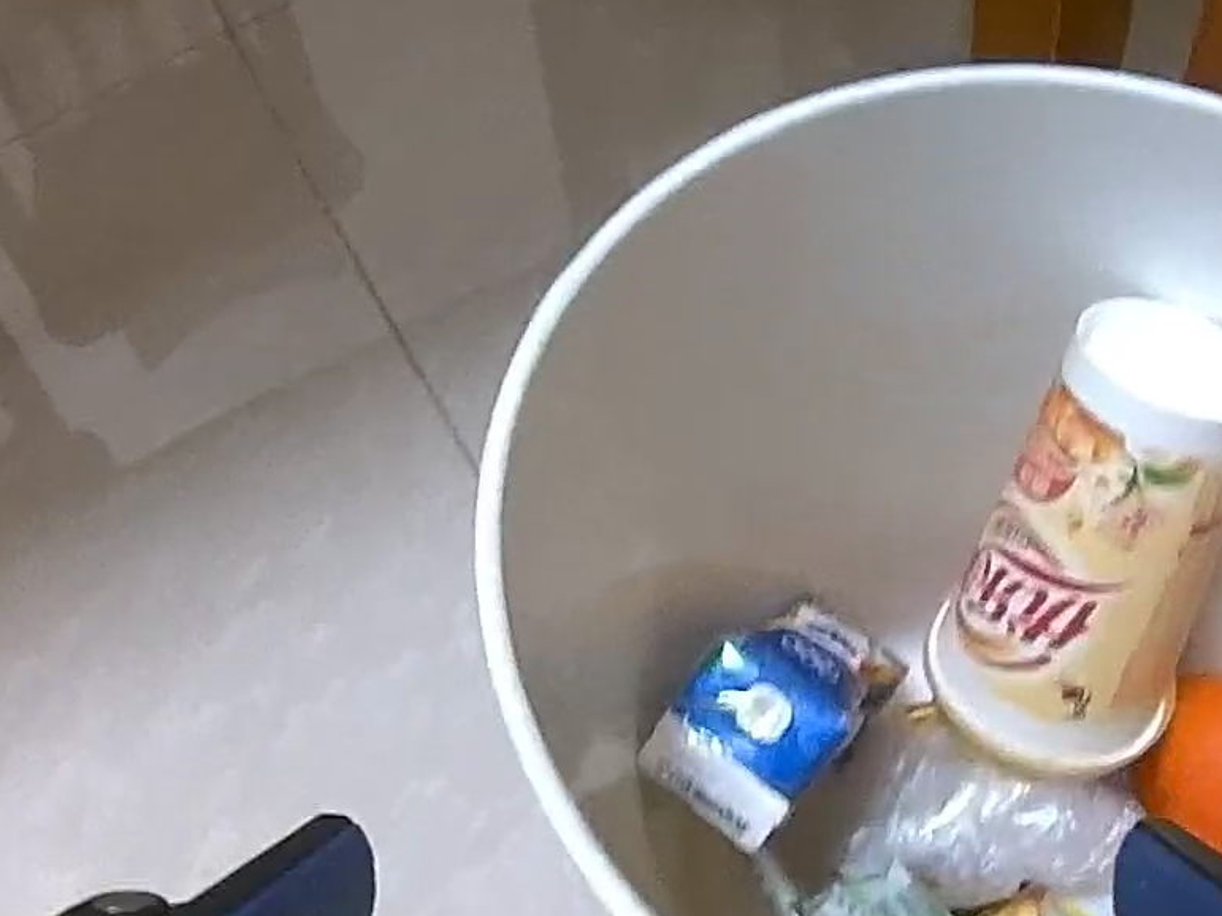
Is the crushed blue-and-white carton near (x=763, y=712) narrow enough for the fingers, given they open to 0.08m? Format: JSON
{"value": true}
Pick the glossy printed paper cup as your reference: is the crushed blue-and-white carton near (x=763, y=712) to the left or to the right in the frame? Format: JSON
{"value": "left"}
In comparison with the crushed blue-and-white carton near (x=763, y=712), is the smooth orange fruit near (x=1218, y=761) positioned left or right in the photo? Format: JSON
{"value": "right"}
Which direction, right or left, would a robot push the smooth orange fruit near (x=1218, y=761) to get it to the white bin near (x=599, y=373)? Format: JSON
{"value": "left"}
For the crushed blue-and-white carton near (x=763, y=712) to reach the glossy printed paper cup, which vertical direction in the image does it need to move? Format: JSON
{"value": "up"}
